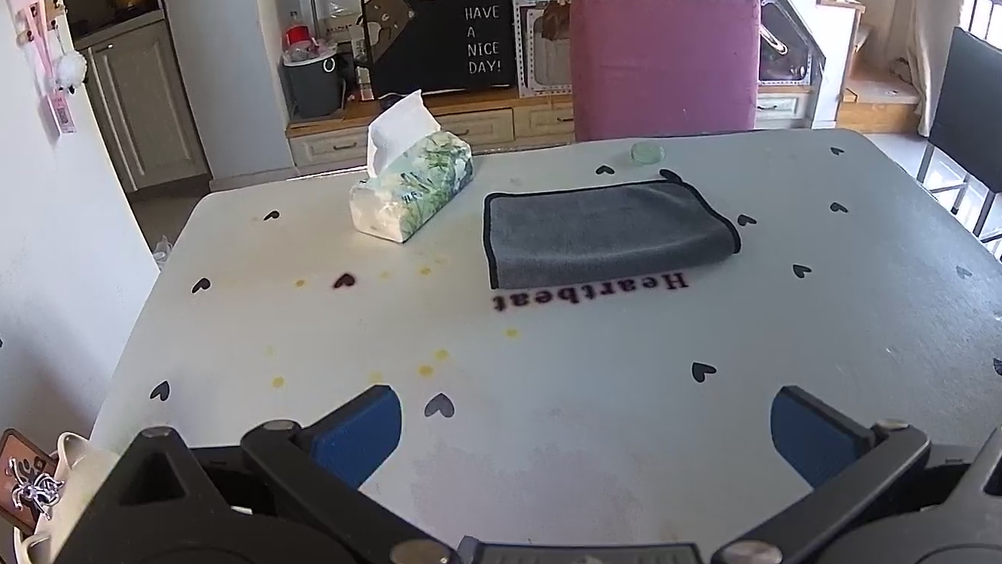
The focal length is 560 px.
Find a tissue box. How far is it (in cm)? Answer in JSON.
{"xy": [412, 193], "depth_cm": 68.6}
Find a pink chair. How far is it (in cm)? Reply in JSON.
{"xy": [665, 62], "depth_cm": 203.7}
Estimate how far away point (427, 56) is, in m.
2.168
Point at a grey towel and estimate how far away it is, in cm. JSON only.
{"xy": [605, 231], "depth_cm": 70.9}
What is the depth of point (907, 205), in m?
0.789
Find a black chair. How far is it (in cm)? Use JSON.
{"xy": [982, 117], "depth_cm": 153.2}
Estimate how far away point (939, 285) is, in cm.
64.1
